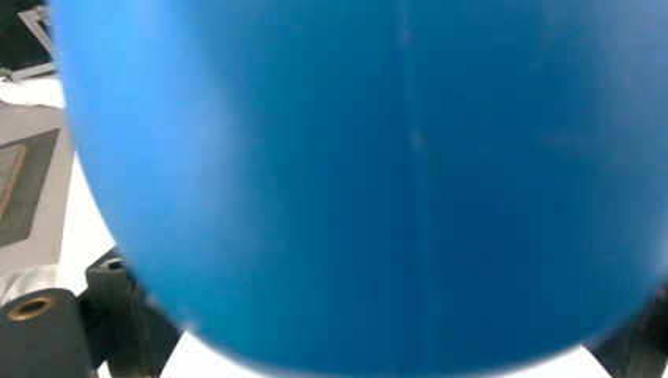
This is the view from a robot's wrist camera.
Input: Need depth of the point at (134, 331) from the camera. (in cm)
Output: Its depth is about 6.7 cm.
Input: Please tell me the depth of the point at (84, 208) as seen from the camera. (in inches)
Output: 9.1 in, roughly.
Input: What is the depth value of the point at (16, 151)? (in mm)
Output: About 1360 mm.
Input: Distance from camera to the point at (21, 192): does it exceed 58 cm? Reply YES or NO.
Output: YES
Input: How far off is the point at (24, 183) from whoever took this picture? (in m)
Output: That's 1.253 m.
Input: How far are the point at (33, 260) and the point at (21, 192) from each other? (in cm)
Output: Roughly 35.5 cm.
